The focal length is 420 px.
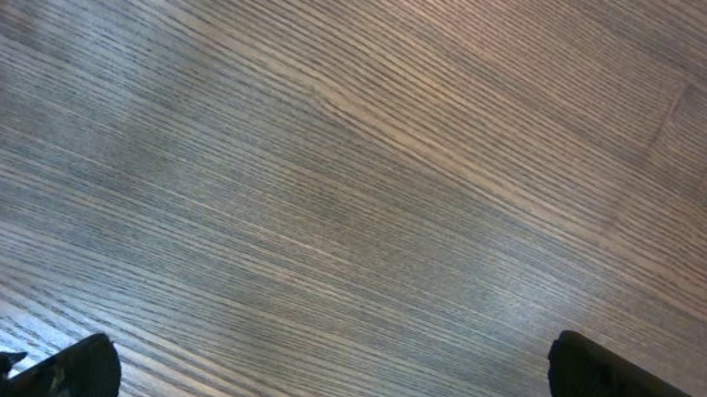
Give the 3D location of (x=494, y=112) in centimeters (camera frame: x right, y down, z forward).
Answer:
(6.7, -4.1, 20.2)

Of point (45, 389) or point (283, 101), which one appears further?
point (283, 101)

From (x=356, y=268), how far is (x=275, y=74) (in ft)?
0.311

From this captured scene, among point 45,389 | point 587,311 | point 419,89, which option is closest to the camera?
point 45,389

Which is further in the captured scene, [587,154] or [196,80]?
[587,154]

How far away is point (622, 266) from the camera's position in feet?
0.724

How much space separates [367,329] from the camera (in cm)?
19.8

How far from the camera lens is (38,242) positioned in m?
0.169

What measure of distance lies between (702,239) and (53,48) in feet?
1.067

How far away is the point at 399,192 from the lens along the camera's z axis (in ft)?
0.643

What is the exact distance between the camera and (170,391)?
18.3cm

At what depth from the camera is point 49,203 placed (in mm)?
169

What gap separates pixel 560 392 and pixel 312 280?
0.394ft

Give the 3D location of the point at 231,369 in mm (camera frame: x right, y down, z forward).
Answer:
(-56, 78, 187)

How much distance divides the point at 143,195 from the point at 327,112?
0.286 feet

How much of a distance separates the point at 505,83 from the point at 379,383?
156mm

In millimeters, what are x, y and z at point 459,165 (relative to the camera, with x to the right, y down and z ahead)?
(50, -15, 201)

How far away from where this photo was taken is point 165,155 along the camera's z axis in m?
0.177

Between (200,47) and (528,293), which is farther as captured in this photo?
(528,293)

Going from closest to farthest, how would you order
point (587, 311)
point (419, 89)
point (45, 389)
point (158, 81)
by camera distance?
1. point (45, 389)
2. point (158, 81)
3. point (419, 89)
4. point (587, 311)

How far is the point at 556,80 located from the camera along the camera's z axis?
0.207 m

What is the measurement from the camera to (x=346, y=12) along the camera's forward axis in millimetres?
186

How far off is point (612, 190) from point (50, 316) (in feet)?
0.888
